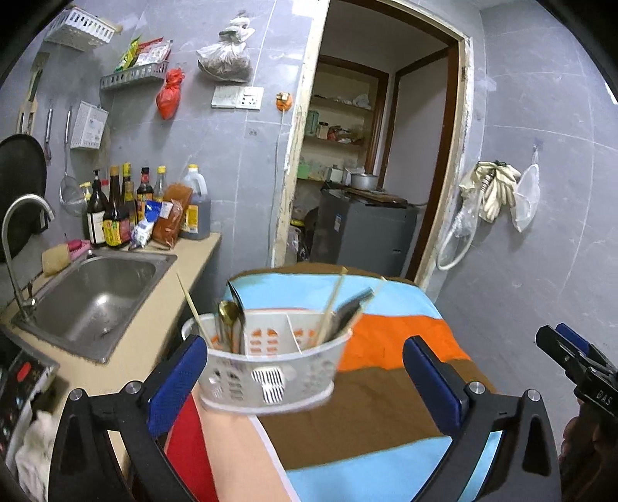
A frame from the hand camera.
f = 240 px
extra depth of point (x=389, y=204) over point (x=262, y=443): 43.6 in.
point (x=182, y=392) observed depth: 3.1 in.
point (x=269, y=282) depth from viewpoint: 21.9 in.
